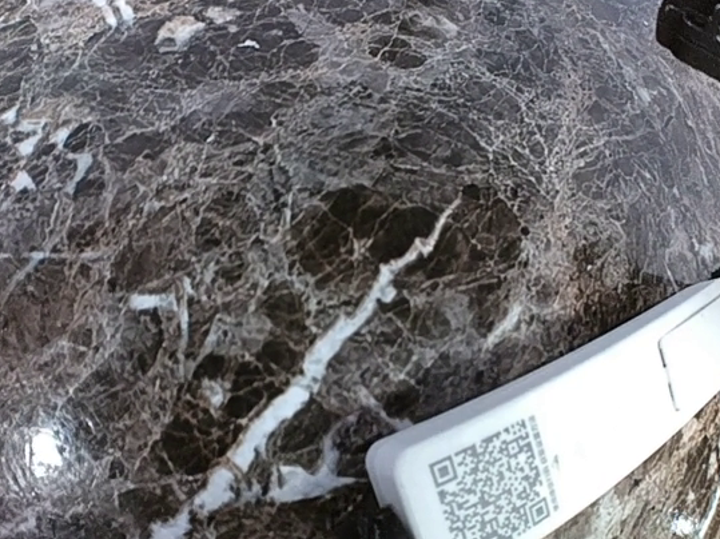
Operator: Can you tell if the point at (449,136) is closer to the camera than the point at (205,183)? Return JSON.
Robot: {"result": false}
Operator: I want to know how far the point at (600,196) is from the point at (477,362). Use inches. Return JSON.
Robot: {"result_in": 3}
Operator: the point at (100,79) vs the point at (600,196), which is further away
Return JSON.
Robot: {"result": "point at (600,196)"}
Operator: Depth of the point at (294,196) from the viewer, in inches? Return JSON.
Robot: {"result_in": 5}
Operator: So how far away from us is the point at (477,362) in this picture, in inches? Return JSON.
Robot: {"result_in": 5}
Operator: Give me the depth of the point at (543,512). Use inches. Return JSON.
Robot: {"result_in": 3}
